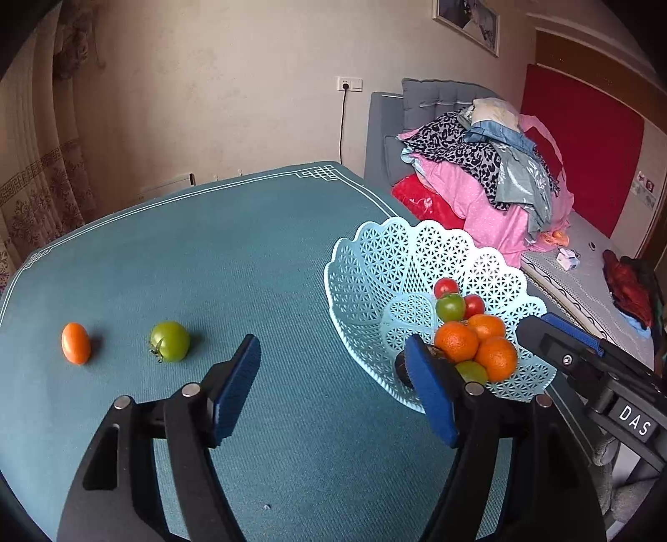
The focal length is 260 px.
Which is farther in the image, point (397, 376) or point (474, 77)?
point (474, 77)

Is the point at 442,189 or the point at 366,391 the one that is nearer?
the point at 366,391

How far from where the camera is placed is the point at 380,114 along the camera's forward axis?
4.480 ft

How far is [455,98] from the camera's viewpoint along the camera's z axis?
4.463ft

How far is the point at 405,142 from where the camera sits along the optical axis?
1336mm

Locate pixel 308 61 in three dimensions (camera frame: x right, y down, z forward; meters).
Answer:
(-0.124, -1.167, 1.055)

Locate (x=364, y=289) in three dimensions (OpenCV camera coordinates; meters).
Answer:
(0.030, 0.015, 0.231)

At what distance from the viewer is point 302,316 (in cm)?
23.3

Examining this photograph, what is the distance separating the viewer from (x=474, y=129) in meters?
0.990

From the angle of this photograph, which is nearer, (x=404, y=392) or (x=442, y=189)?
(x=404, y=392)

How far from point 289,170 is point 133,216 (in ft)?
1.057

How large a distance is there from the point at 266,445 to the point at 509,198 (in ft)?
3.815

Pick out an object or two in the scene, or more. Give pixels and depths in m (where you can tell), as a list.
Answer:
- teal table [250, 250]: 0.298 m
- green tomato [170, 341]: 0.169 m
- small orange fruit [76, 343]

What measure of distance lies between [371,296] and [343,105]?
1517 millimetres

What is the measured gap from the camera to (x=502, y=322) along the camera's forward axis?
194mm

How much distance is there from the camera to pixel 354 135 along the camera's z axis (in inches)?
59.32

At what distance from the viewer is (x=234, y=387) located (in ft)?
0.255

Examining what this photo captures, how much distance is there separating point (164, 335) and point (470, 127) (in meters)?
1.475
